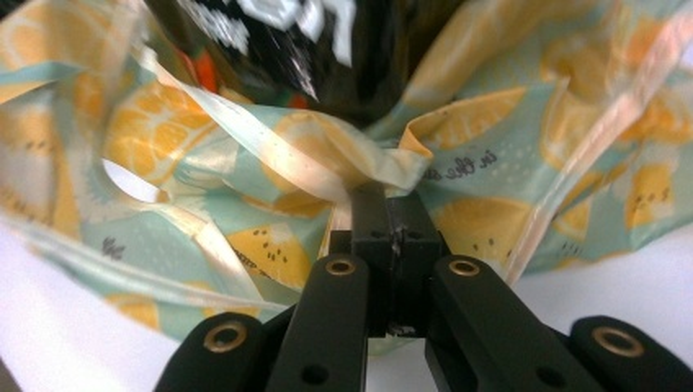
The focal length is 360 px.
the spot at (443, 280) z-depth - 6.9 centimeters
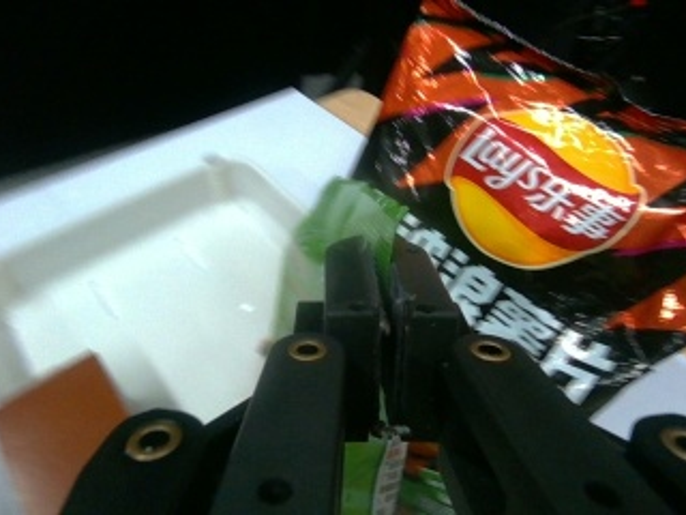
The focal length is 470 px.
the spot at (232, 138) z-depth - 43.0 centimeters
